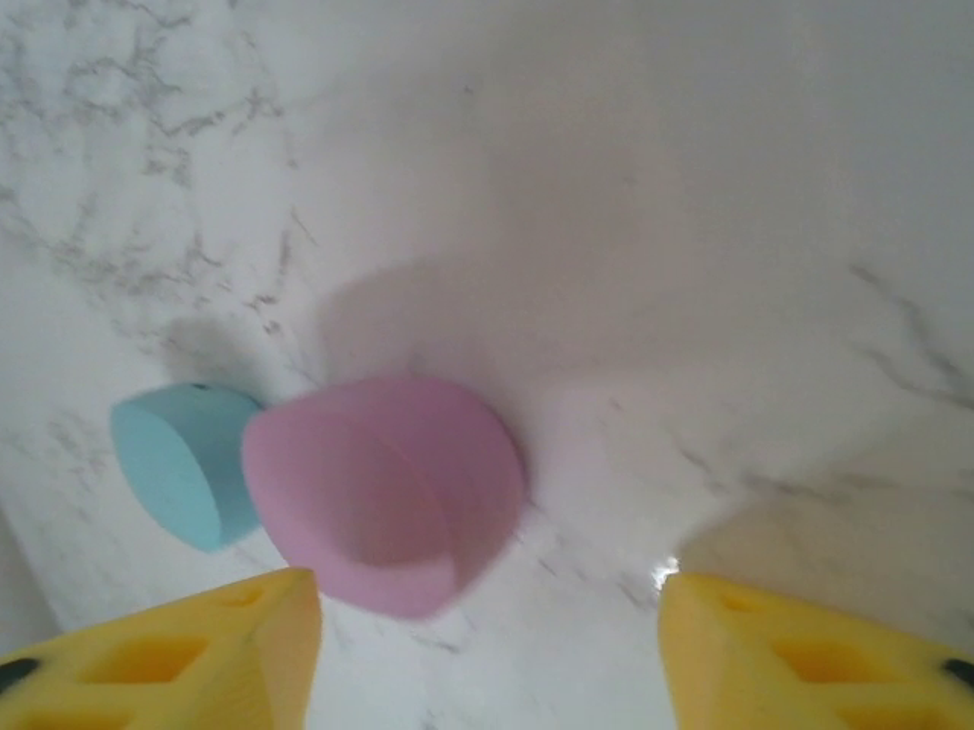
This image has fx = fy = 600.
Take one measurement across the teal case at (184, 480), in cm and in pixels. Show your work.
Real size ≈ 4.2 cm
Opposite edges: (184, 540), (186, 383)
Size in pixels = √((186 - 184)² + (540 - 383)²) = 157 px
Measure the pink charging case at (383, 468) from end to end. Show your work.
Real size ≈ 4.0 cm
Opposite edges: (351, 382), (436, 612)
Size in pixels = √((436 - 351)² + (612 - 382)²) = 245 px
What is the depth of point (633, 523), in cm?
9.4
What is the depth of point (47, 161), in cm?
20.0
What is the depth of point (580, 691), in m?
0.115
